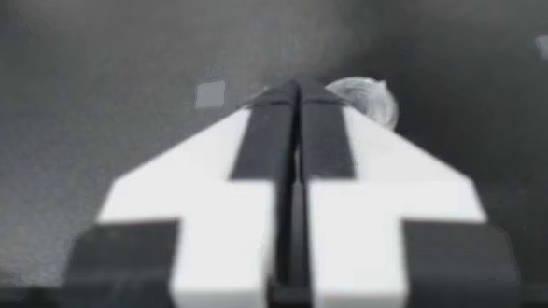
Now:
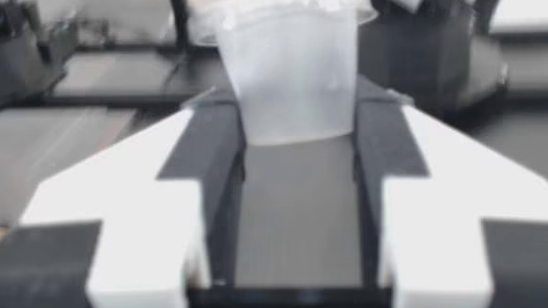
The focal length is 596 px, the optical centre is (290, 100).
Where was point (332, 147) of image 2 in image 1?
out of view
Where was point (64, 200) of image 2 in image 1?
on the gripper
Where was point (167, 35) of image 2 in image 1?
out of view
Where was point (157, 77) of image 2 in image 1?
out of view
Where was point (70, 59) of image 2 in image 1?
out of view
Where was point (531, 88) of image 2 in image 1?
out of view
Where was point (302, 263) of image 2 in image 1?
[238, 14]
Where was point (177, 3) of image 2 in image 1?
out of view
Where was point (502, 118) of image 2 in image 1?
out of view
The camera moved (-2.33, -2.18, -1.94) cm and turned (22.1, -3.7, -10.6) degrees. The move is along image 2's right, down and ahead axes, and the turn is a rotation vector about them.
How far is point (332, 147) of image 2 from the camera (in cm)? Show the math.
In image 1: out of view, so can't triangulate
Depth by eye: about 59.9 cm
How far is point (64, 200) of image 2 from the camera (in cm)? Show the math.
In image 1: it moves with the camera, so can't triangulate
Depth by eye: about 6.9 cm
